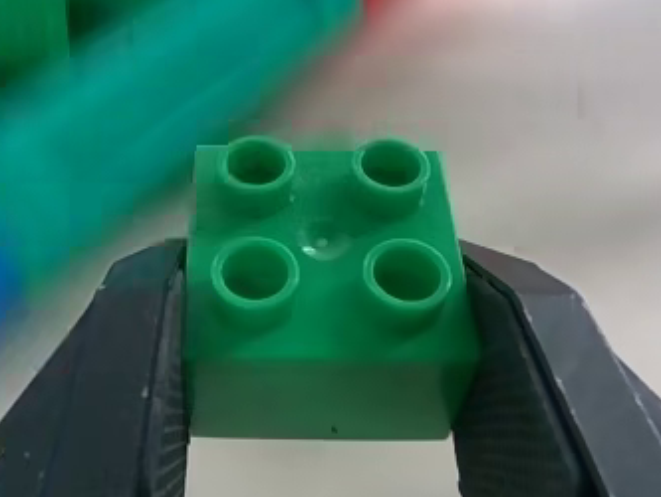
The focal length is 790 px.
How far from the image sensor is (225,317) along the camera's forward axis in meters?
0.09

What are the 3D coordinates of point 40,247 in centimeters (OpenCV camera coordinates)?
(-5.0, 0.0, 13.1)

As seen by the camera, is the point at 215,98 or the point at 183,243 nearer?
the point at 183,243

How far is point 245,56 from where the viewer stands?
0.18m

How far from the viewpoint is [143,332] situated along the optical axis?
75 millimetres

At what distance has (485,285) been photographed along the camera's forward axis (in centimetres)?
8.7

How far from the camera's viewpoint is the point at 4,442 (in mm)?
64

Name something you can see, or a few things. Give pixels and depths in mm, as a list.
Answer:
- green block [320, 293]: 90 mm

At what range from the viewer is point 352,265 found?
9.3 centimetres

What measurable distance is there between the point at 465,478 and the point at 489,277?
2.3cm

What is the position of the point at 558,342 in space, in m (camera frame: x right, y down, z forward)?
(0.021, 0.009, 0.074)

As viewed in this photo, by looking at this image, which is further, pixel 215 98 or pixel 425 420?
pixel 215 98

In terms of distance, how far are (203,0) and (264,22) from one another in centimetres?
1.7

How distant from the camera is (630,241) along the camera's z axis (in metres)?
0.20

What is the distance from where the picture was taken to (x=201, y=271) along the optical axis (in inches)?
3.61

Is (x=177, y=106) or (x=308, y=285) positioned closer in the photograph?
(x=308, y=285)

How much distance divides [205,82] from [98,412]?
11.6 centimetres

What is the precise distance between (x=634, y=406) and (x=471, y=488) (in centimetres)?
2.5
